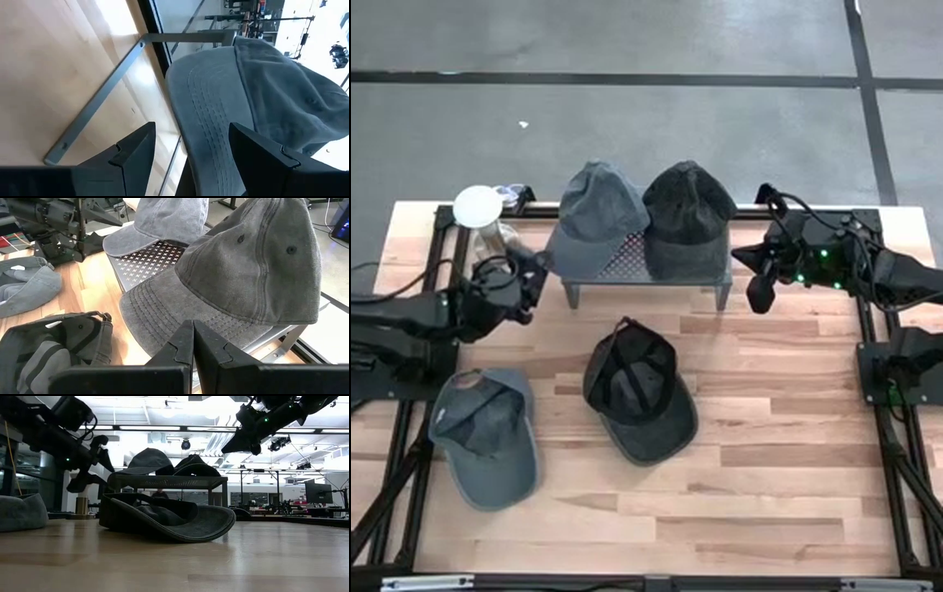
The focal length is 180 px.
distance from camera to the dark grey hat located at <246, 269> (centimetres): 17.9
the spot at <232, 356>-the spot at <261, 246> closer to camera: spot at <232, 356>
the spot at <178, 208> z distance from camera (centimetres): 25.9
depth reading for the spot at <23, 209> (centimetres): 33.0
the spot at <232, 356>–the dark grey hat located at <246, 269> distance (centimetres): 13.7
